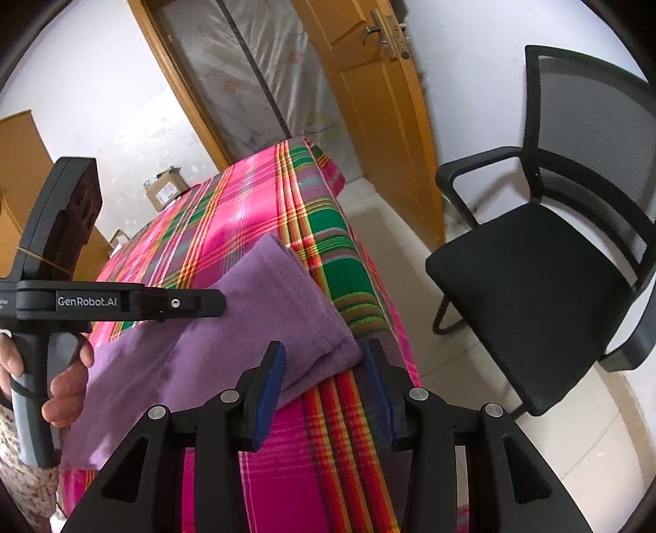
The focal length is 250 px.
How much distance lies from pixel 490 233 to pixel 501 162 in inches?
14.90

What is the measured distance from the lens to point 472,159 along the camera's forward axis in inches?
18.80

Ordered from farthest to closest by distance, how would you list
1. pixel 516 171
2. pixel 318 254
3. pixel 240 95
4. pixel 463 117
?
pixel 240 95
pixel 463 117
pixel 516 171
pixel 318 254

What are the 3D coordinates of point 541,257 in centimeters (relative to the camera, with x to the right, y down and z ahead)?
(47.3, -5.4, 41.1)

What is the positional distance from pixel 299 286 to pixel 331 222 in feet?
0.290

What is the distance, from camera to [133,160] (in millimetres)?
1012

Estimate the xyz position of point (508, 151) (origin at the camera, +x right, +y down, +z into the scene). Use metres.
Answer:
(0.460, -0.331, 0.457)

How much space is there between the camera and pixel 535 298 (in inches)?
14.44

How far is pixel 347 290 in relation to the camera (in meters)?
0.163

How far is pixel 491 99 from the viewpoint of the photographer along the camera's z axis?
19.90 inches

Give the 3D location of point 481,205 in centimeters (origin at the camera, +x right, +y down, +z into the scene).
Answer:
(64.4, -31.9, 88.5)

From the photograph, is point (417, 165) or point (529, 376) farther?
point (417, 165)

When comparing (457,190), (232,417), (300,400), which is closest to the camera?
(232,417)

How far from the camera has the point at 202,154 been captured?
45.54 inches

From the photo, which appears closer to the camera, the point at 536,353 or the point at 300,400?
the point at 300,400

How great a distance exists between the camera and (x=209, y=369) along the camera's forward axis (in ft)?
0.497

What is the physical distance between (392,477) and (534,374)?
0.383m

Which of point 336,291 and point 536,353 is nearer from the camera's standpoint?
point 336,291

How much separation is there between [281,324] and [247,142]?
1655mm

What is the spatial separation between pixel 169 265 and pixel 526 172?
844mm

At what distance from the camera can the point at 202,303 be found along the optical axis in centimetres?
16.1

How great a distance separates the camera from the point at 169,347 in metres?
0.180

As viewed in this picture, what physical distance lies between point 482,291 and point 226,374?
469 millimetres
